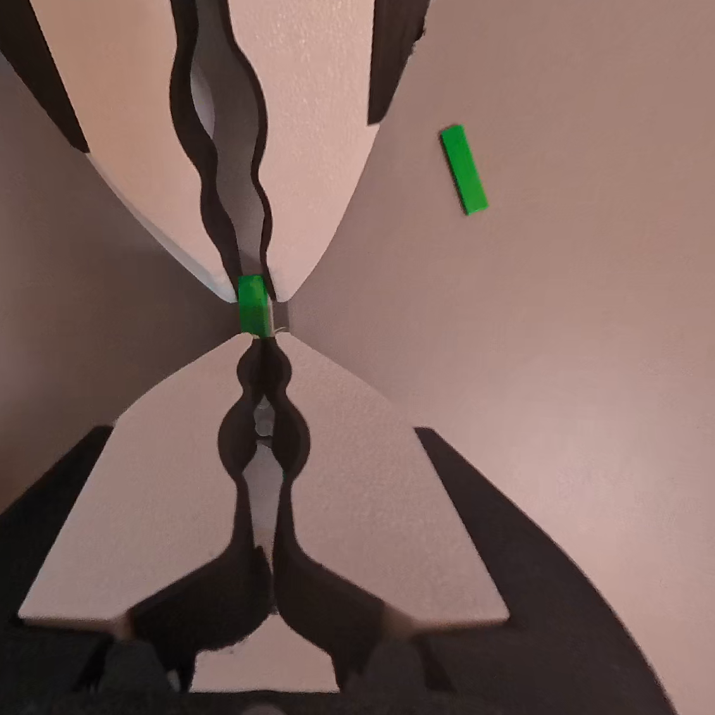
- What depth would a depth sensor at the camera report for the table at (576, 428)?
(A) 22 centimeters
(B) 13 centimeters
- A
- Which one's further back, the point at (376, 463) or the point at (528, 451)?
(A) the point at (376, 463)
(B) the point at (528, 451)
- B
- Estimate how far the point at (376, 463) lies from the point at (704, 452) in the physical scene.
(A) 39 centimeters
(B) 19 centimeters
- B
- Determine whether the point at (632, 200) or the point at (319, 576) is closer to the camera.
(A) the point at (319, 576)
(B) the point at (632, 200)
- A
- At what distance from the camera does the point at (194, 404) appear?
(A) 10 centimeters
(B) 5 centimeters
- A
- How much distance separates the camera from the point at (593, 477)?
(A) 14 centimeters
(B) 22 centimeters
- B
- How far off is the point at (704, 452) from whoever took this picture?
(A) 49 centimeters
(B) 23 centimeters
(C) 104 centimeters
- B
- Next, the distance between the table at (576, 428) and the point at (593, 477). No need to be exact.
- 2 centimeters
